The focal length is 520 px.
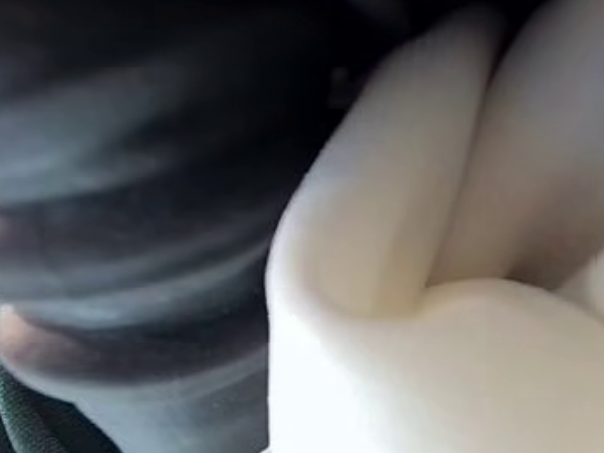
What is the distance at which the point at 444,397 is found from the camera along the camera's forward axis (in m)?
0.06

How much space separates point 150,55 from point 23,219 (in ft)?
0.08

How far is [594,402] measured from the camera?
0.06 meters

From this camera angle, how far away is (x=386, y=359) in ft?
0.18

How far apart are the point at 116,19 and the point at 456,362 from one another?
46mm

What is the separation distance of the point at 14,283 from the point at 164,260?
0.02m

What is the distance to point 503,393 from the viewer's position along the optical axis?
0.06 m

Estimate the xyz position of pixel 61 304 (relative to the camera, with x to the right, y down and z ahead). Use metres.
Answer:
(-0.028, 0.009, 0.064)

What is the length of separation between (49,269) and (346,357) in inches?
1.31

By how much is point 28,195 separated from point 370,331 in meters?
0.04

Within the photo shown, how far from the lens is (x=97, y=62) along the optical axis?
1.86 inches

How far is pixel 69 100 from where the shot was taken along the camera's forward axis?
4.8 cm

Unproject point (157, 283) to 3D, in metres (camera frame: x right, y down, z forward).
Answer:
(-0.016, 0.007, 0.060)

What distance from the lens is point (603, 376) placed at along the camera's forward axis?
2.18 inches

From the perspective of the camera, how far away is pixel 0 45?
4.7 centimetres

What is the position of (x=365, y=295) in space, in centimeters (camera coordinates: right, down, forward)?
(0.6, 0.7, 5.1)

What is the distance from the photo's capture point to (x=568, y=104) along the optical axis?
53 millimetres
